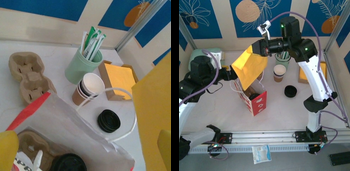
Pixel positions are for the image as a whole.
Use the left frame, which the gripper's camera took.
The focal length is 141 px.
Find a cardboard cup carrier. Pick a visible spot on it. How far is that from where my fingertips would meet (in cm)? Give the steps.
Where the fingertips would meet: at (87, 137), depth: about 9.4 cm
Cardboard cup carrier: at (30, 76), depth: about 45.7 cm
Ahead = object depth - fingertip depth = 45.7 - 9.4 = 36.3 cm
Right of the fingertips: about -18.2 cm
Down from the fingertips: about -6.4 cm
Straight-line distance = sqrt(ahead^2 + right^2 + down^2) = sqrt(36.3^2 + (-18.2)^2 + (-6.4)^2) = 41.1 cm
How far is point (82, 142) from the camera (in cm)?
33.3
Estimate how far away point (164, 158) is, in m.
0.087
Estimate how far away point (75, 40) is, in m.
0.781
